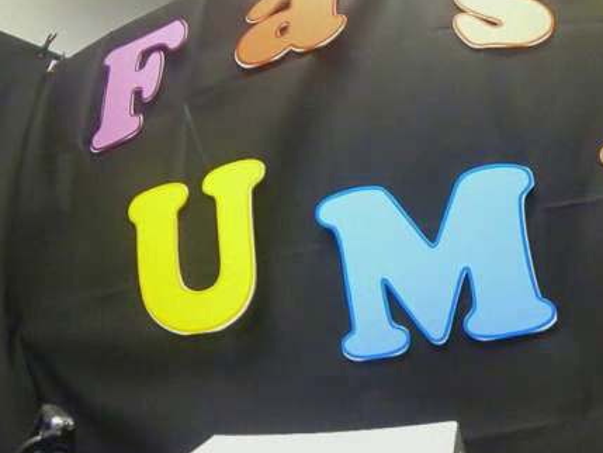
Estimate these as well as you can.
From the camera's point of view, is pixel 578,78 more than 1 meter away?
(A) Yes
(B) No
(B)

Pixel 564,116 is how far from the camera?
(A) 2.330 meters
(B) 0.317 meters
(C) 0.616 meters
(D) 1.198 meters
(C)

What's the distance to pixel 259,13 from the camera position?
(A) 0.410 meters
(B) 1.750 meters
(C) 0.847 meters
(C)

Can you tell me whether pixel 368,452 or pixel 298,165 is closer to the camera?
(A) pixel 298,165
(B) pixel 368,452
(B)

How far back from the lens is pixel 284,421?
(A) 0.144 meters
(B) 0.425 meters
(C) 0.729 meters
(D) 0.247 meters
(C)

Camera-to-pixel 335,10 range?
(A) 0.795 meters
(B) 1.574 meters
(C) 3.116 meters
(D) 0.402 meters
(A)

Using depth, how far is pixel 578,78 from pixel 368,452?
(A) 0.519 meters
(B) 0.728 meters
(B)

